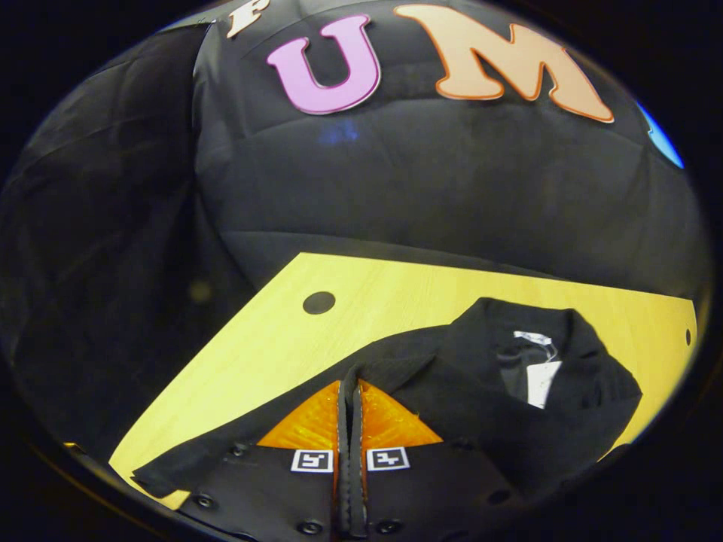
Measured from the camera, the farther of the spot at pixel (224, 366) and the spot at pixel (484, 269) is the spot at pixel (484, 269).
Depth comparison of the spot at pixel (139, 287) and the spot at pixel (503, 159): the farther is the spot at pixel (139, 287).
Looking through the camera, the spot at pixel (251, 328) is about 12.4 inches away.
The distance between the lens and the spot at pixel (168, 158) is 21.0 inches.
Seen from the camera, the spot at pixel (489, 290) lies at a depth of 13.1 inches.
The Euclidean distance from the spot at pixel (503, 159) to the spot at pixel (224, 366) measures 21.5 inches.
